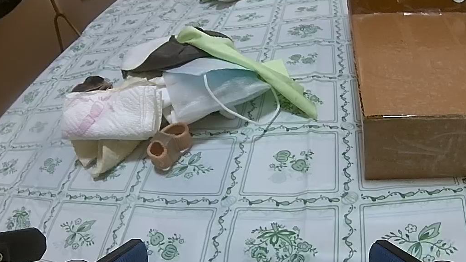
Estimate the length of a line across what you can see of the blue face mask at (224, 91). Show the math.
True size ≈ 9.9 cm
Edges: (167, 90), (265, 92)
Apparent size = √((265 - 167)² + (92 - 90)²) = 98 px
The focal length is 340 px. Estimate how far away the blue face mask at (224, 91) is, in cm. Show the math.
Depth = focal length · true size / apparent size = 340 · 9.9 / 98 = 34.3 cm
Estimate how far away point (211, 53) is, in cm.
36.8
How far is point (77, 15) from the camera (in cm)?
158.6
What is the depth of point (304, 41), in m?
0.45
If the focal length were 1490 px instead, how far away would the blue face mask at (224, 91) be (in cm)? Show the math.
Depth = focal length · true size / apparent size = 1490 · 9.9 / 98 = 150.5 cm
